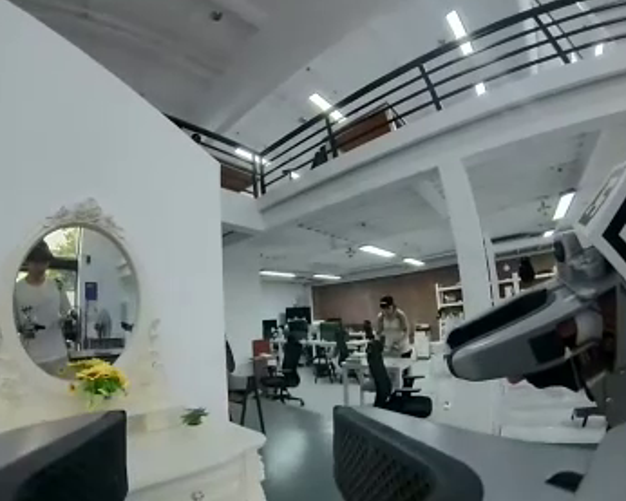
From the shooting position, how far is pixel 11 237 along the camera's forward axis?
1.784ft

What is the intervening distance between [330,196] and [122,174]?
2.510 meters

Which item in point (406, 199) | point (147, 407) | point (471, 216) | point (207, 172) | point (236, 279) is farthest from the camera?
point (236, 279)

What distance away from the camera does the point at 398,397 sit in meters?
2.729

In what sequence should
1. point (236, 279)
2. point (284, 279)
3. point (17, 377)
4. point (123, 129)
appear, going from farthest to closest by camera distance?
point (284, 279)
point (236, 279)
point (123, 129)
point (17, 377)

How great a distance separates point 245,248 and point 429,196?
302.4 centimetres

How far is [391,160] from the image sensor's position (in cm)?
281.9

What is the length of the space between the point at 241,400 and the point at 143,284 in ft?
5.839

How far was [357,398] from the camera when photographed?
3.725 meters

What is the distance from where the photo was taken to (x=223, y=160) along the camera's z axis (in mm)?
3640

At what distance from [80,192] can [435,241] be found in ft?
18.835

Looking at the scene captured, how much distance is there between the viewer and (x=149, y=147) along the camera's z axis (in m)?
1.101

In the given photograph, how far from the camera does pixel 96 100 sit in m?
0.900

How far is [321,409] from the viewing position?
337.9cm

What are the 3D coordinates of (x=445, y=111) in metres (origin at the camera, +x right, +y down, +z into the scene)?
(1.305, -1.319, 2.481)

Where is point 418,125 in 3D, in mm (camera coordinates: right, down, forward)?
(1071, -1221, 2626)

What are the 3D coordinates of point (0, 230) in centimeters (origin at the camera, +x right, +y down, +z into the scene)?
(-97.6, -9.6, 51.6)

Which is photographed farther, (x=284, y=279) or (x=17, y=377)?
(x=284, y=279)

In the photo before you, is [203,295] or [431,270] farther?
[431,270]

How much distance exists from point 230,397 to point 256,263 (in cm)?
288.5

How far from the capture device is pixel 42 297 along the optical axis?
0.613 metres

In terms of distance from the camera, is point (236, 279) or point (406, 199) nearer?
point (406, 199)

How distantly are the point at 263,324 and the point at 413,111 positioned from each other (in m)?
3.918
